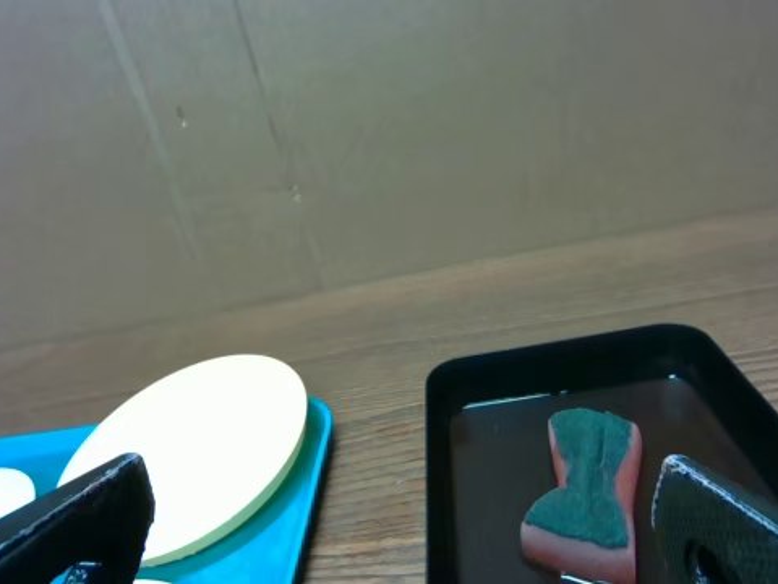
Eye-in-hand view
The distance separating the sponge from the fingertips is 19.1 centimeters.
